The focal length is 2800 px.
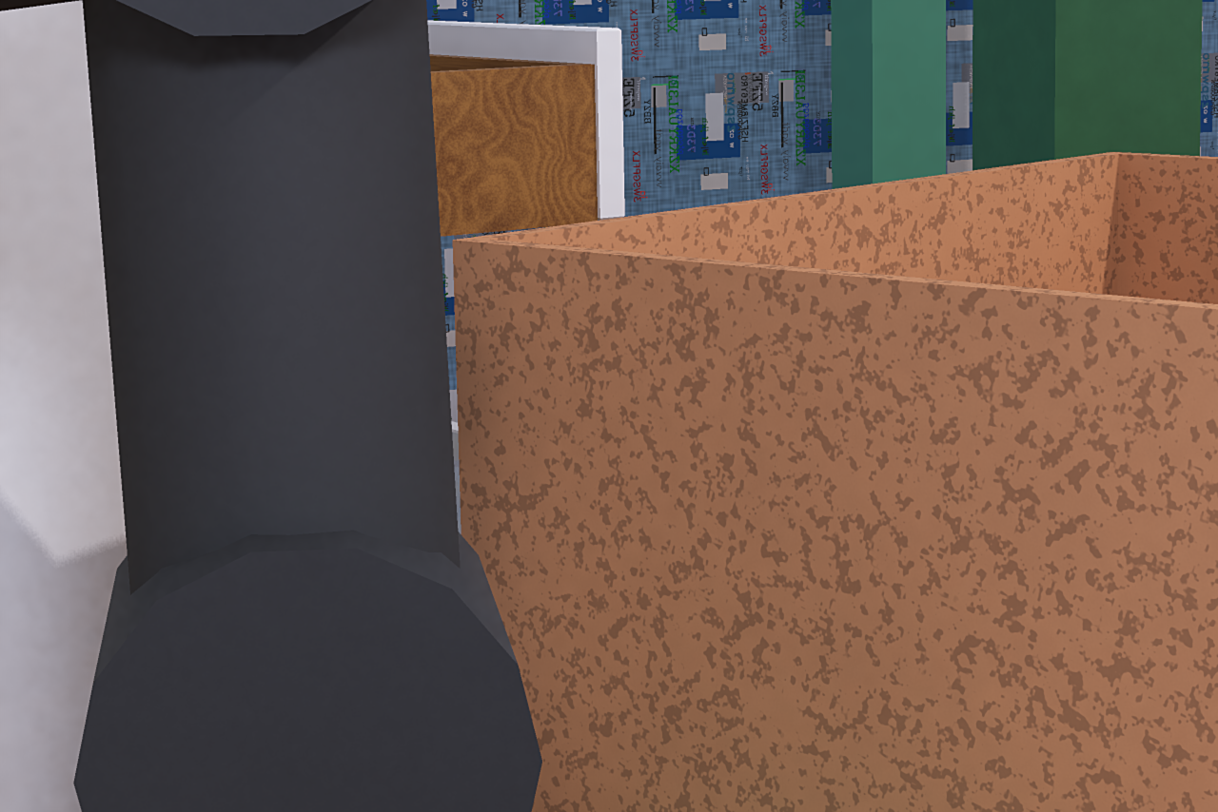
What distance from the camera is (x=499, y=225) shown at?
3.698 ft

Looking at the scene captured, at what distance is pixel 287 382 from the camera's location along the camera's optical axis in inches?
25.50

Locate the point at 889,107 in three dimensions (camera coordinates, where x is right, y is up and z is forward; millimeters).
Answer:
(317, 337, 3162)

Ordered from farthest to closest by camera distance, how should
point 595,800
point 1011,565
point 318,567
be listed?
1. point 595,800
2. point 1011,565
3. point 318,567

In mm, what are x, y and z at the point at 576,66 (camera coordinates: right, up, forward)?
(-13, 138, 1137)

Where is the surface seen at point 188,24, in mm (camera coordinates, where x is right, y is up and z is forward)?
(-92, 84, 615)

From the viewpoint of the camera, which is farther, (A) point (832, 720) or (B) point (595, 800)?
(B) point (595, 800)

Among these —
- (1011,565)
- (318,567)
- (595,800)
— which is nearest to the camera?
(318,567)

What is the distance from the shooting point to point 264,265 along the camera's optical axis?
0.643 meters

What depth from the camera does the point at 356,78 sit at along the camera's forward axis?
2.115ft

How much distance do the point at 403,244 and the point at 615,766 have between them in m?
0.305

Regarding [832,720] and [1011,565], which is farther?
[832,720]

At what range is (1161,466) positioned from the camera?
2.483 ft

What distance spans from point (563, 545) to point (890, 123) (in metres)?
2.301

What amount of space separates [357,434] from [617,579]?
0.856 feet

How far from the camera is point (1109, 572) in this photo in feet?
2.536

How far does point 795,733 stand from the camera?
860 mm

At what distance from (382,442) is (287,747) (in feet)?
0.245

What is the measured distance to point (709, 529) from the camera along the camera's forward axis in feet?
2.864

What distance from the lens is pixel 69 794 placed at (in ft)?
3.394

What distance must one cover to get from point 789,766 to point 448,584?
0.808ft

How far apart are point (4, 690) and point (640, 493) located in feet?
0.891

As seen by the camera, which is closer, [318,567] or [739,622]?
[318,567]
